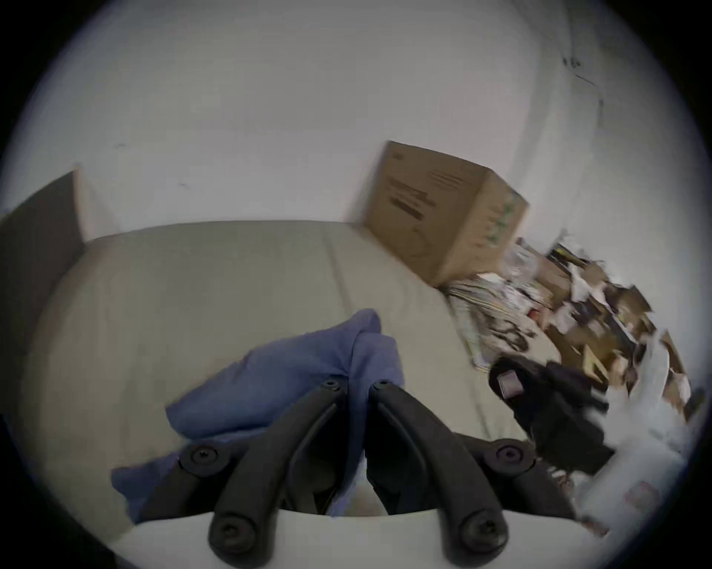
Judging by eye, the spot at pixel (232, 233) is 72 cm from the camera.
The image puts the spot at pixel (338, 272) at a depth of 69 cm.
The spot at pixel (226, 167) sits 66 cm from the camera.
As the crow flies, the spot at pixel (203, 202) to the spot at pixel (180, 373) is 74 cm.
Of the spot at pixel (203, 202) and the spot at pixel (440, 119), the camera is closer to the spot at pixel (203, 202).
